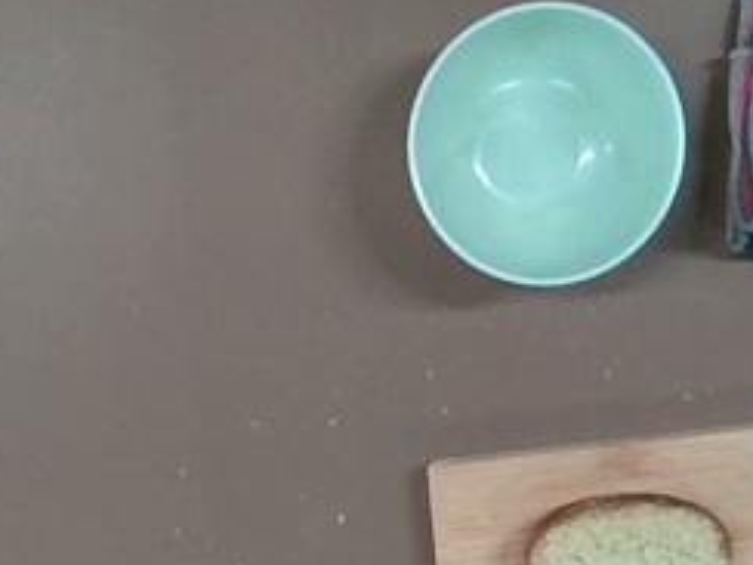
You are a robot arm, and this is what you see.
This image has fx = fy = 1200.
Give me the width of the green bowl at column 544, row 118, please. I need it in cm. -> I'd put it at 12.0 centimetres.
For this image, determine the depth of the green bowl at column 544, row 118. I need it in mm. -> Approximately 550 millimetres.
